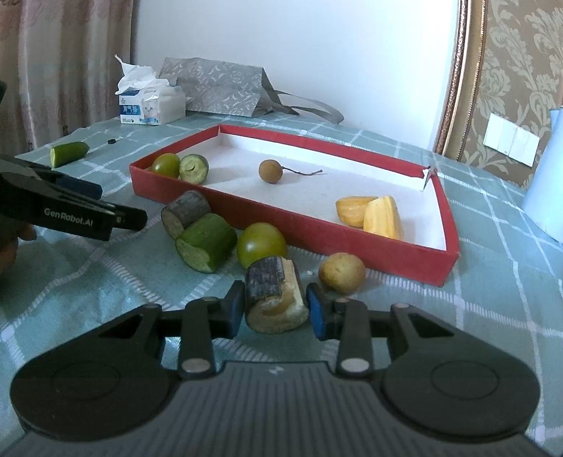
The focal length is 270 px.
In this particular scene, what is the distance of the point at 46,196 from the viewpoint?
112 mm

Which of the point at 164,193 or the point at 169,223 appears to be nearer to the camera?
the point at 169,223

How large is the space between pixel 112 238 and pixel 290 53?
30.47 inches

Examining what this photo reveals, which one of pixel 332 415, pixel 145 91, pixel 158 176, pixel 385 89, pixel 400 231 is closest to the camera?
pixel 332 415

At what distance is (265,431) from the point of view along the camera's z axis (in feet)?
0.13

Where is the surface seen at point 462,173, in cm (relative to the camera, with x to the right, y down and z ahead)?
(36.6, -10.7, 45.3)

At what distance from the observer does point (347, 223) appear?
246mm

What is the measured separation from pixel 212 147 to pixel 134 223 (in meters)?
0.22

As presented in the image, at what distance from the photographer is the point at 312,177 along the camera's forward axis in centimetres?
32.9

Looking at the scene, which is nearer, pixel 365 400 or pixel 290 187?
pixel 365 400

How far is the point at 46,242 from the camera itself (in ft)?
0.59

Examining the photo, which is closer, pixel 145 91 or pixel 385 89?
pixel 145 91

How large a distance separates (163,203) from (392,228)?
0.699 feet

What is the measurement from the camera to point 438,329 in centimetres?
7.0

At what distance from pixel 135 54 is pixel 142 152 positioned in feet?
3.27

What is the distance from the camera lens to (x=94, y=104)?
0.85 m

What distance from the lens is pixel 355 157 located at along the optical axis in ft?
1.14

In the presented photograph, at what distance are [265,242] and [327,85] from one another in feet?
2.35

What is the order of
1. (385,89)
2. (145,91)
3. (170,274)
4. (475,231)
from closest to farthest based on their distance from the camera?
1. (170,274)
2. (475,231)
3. (145,91)
4. (385,89)

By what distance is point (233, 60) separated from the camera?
793mm

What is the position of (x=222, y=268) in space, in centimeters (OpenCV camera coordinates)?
(-4.2, 2.9, 19.1)

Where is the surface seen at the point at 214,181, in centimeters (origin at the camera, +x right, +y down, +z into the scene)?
(-7.5, -5.3, 29.5)

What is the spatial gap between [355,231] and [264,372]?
0.15 m
